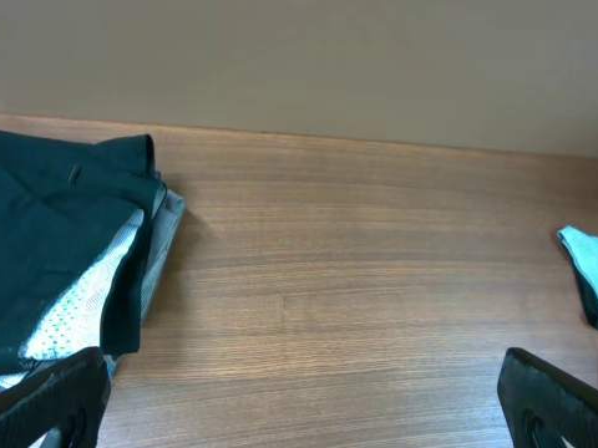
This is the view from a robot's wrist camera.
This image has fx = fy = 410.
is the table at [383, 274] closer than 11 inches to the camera No.
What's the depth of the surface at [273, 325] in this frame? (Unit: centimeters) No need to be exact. 51 centimeters from the camera.
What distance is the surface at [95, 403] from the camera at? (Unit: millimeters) About 90 millimeters.
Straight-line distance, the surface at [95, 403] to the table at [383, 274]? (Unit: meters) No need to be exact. It's about 0.52 meters.
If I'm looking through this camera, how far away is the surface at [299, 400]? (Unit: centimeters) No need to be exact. Somewhere near 48 centimeters.
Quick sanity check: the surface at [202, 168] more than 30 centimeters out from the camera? Yes.
